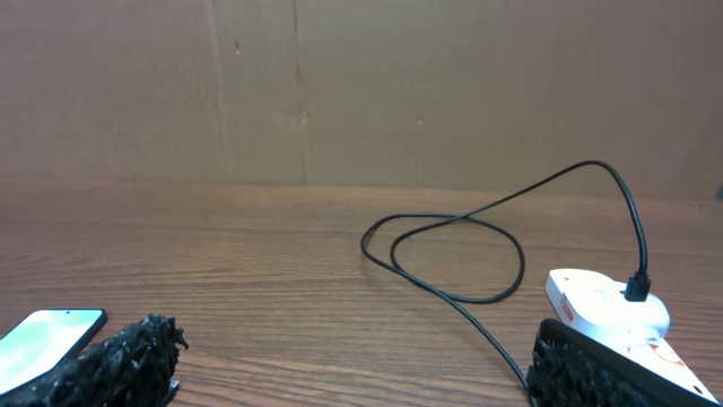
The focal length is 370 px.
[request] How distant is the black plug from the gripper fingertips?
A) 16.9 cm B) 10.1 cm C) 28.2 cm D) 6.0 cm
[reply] C) 28.2 cm
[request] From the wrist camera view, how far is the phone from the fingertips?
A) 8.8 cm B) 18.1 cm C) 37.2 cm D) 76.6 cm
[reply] C) 37.2 cm
